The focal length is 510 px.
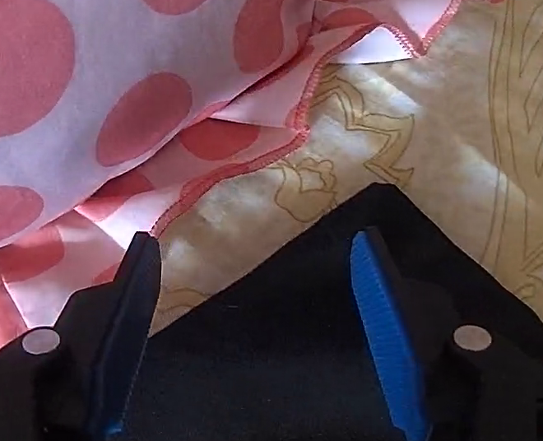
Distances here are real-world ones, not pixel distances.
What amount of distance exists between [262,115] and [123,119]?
46mm

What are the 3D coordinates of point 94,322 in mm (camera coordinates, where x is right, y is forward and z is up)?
(-30, 83, -19)

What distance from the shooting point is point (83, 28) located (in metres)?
0.080

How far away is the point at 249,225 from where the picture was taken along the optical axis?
0.138m

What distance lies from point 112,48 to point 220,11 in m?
0.028

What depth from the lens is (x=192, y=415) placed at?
115 mm

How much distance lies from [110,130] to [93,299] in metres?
0.036

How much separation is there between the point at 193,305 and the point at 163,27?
0.070m

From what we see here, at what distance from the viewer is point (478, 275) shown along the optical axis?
126mm

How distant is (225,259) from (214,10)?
2.53 inches

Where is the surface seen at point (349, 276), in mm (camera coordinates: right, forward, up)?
(19, 127, -14)

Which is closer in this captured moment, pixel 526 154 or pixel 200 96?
pixel 200 96

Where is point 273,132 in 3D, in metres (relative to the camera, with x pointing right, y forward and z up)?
(0.001, 0.142, 0.025)

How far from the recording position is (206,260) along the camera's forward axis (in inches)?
5.30

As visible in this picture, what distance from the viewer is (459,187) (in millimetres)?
139

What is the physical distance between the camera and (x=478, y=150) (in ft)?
0.471

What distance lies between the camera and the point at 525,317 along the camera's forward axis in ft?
0.395

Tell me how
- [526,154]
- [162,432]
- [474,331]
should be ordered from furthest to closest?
[526,154], [162,432], [474,331]

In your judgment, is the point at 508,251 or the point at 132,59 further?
the point at 508,251

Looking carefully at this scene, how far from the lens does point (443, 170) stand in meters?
0.142

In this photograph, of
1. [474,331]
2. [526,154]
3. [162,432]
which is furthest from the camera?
[526,154]

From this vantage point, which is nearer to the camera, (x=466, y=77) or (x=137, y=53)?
(x=137, y=53)

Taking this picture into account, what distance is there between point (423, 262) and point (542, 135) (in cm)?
6.1
